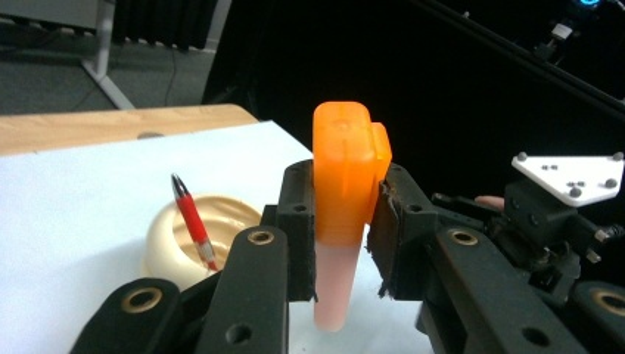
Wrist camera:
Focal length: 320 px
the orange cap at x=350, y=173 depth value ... 8.8cm.
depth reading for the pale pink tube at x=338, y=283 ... 12.6cm.
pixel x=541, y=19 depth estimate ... 94.5cm.
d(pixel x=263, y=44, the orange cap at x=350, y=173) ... 150.6cm.
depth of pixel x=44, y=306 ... 23.6cm.
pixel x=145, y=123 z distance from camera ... 49.9cm.
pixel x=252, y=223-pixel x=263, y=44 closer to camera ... Pixel x=252, y=223.
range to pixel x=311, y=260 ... 8.0cm.
